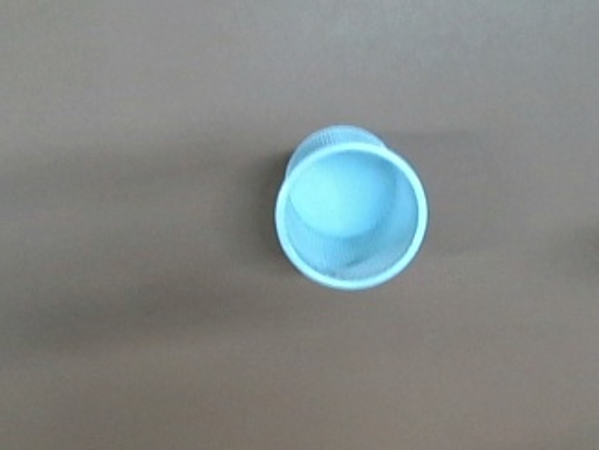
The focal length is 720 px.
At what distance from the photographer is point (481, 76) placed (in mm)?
502

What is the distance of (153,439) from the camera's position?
56.4 cm

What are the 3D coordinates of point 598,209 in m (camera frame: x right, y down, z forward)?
(0.218, -0.011, 0.523)

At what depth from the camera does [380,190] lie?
0.513 meters

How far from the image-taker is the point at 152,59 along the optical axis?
0.498m

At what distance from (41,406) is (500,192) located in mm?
390

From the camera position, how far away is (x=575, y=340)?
54.7 cm

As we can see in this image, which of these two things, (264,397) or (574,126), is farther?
(264,397)

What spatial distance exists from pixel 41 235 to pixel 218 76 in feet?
0.576

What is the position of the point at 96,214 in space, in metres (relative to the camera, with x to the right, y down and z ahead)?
(-0.149, -0.007, 0.523)

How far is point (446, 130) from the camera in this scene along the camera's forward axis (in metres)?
0.510

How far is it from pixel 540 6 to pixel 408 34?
0.091 meters

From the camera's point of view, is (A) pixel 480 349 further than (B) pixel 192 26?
Yes

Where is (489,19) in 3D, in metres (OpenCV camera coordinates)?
(0.129, -0.139, 0.493)

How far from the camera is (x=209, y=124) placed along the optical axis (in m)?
0.509

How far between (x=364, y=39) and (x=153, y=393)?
1.016 ft

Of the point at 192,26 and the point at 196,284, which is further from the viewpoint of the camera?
the point at 196,284

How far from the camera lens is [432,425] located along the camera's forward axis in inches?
22.12

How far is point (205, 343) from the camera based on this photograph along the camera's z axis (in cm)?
54.6

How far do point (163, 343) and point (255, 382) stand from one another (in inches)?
3.06

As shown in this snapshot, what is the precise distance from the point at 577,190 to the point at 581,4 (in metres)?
0.129
